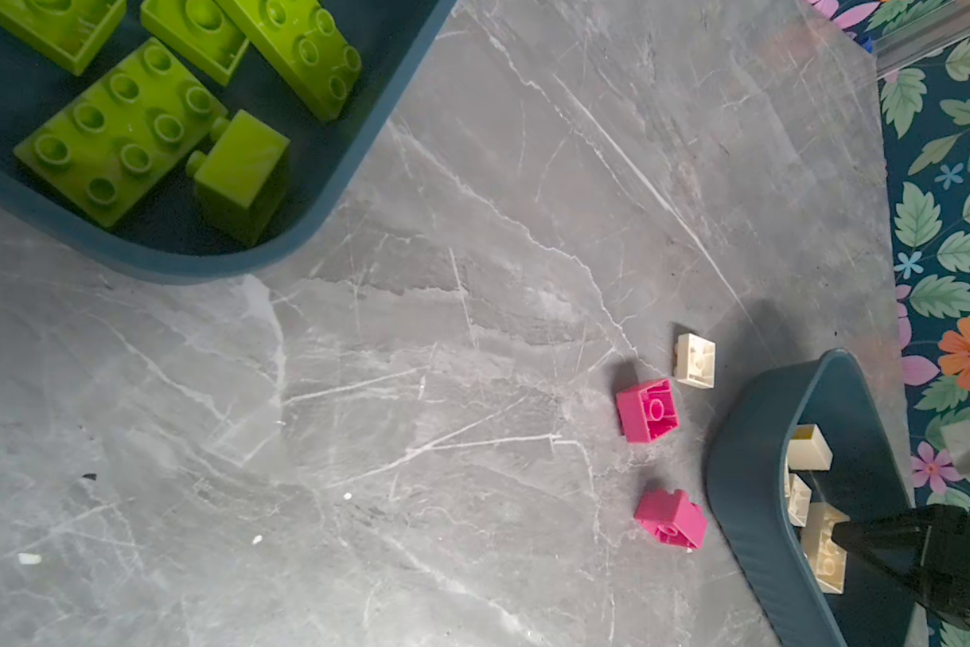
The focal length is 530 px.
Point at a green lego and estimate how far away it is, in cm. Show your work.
Location: (120, 137)
Opposite edges: (59, 191), (185, 68)
Apparent size = √((185 - 59)² + (191 - 68)²) = 176 px
True size ≈ 6.2 cm
Depth = focal length × true size / apparent size = 530 × 6.2 / 176 = 18.7 cm
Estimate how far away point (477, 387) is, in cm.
28.5
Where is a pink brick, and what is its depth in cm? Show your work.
Location: (671, 518)
Opposite edges: (637, 510), (707, 523)
Apparent size = √((707 - 637)² + (523 - 510)²) = 71 px
True size ≈ 4.5 cm
Depth = focal length × true size / apparent size = 530 × 4.5 / 71 = 33.6 cm
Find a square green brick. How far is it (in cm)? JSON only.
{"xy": [242, 173], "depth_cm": 19.0}
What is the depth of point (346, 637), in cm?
23.7
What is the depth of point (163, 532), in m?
0.199
